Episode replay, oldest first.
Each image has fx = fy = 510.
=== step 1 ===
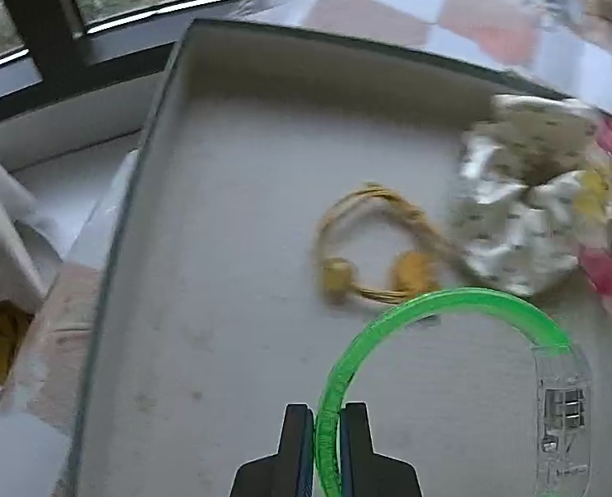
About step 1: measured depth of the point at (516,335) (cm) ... 20
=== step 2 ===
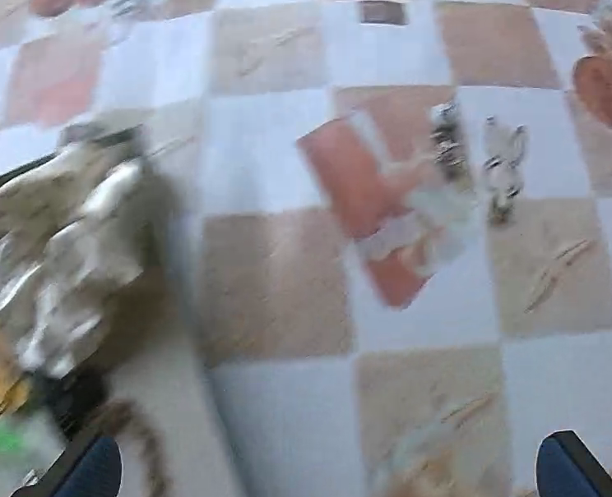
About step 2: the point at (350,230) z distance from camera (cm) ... 22
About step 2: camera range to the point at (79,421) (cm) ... 19
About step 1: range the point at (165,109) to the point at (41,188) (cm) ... 76
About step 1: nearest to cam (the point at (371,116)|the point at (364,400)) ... point at (364,400)
